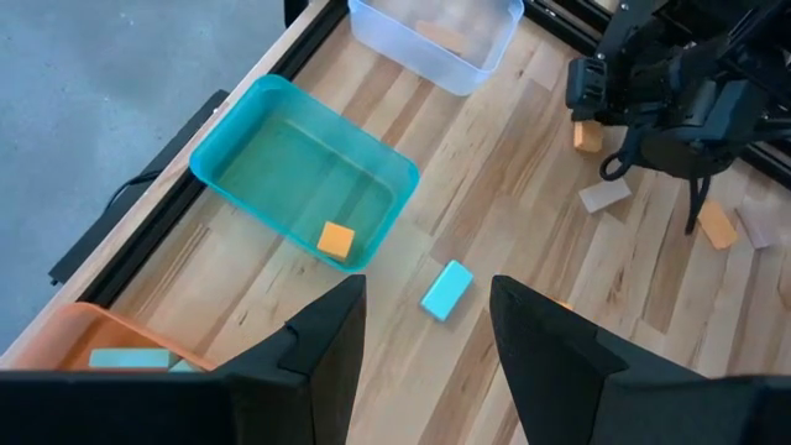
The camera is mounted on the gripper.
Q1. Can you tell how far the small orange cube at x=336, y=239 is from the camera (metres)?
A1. approximately 0.398 metres

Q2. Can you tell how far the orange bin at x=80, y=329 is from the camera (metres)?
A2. approximately 0.335 metres

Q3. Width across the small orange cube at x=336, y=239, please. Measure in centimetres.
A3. approximately 2.9 centimetres

